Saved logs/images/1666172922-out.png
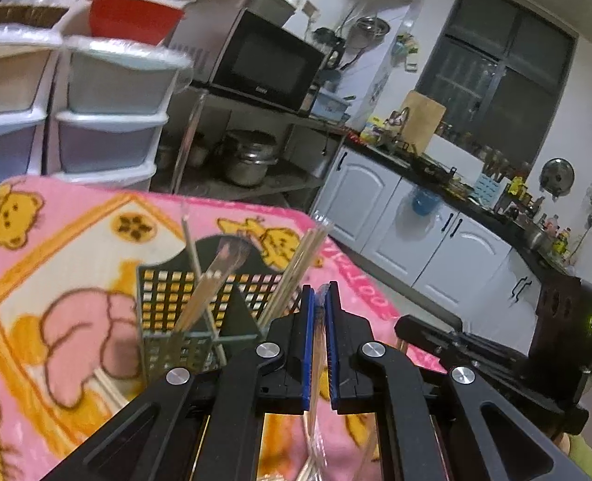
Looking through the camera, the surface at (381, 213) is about 1.71 m away.
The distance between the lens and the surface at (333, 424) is 0.30 m.
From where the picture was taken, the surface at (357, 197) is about 1.75 m away.
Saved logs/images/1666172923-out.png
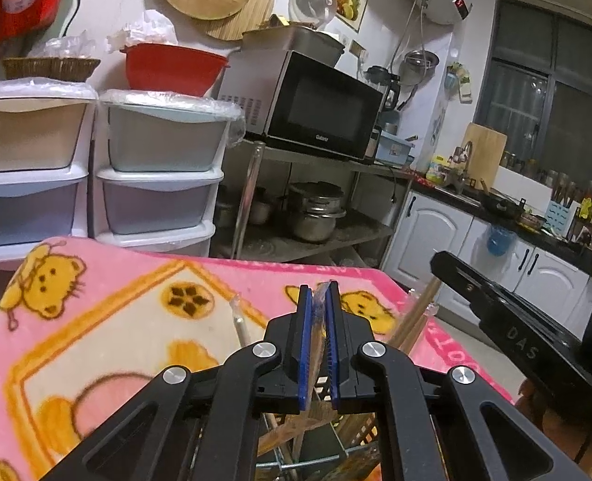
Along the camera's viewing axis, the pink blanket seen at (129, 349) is 0.30 m out.
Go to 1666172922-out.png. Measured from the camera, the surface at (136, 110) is 0.59 m away.
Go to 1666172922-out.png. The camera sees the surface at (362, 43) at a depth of 1.62 m.
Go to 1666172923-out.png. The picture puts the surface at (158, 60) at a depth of 0.49 m.
